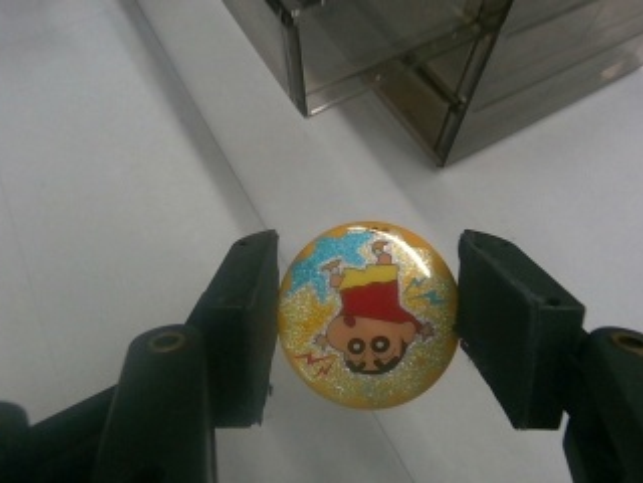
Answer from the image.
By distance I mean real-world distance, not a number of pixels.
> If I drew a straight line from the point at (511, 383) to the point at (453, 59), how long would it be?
About 119 mm
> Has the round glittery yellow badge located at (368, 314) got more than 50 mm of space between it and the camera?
Yes
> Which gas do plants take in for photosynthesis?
Plants take in carbon dioxide for photosynthesis.
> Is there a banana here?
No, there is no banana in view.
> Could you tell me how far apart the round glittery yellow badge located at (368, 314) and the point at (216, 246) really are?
About 111 mm
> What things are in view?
In view are a round cartoon badge, dark gripper jaws, a smoky see-through plastic container and a white surface.
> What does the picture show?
A gripper's two dark jaws are on either side of a round, glittery badge with a cartoon character on it, above a white surface with a clear smoky plastic container nearby.
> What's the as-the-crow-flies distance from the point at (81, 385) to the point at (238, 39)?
About 182 mm
